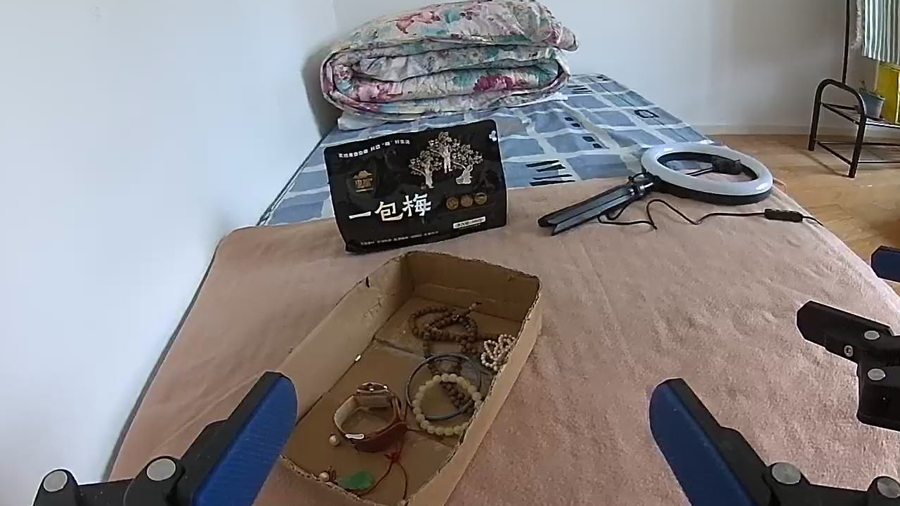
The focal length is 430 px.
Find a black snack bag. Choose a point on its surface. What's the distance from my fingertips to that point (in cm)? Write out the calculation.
Where the fingertips would meet: at (468, 369), depth ≈ 13.1 cm
Black snack bag: at (402, 188), depth ≈ 57.0 cm
Forward = object depth − fingertip depth = 57.0 − 13.1 = 43.9 cm
Right of the fingertips ≈ -8.8 cm
Down from the fingertips ≈ -12.6 cm
Total distance = √(forward² + right² + down²) = √(43.9² + (-8.8)² + (-12.6)²) = 46.5 cm
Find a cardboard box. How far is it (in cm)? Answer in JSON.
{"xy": [363, 341], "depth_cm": 42.9}
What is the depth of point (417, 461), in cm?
31.5
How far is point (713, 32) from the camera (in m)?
1.510
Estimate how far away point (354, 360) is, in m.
0.419
